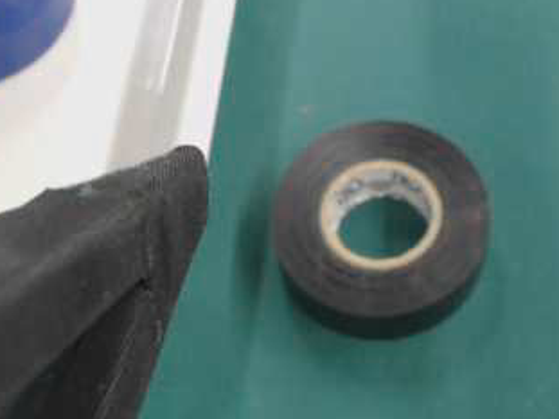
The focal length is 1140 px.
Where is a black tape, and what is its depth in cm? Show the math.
Position in the image: (354, 164)
Edges: (274, 230), (488, 230)
Span in pixels = 488 - 274 = 214 px
Actual span ≈ 6.4 cm
Depth = focal length · actual span / span in pixels = 1140 · 6.4 / 214 = 34.1 cm
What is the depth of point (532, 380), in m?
0.335
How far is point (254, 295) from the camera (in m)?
0.349
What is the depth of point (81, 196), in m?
0.133
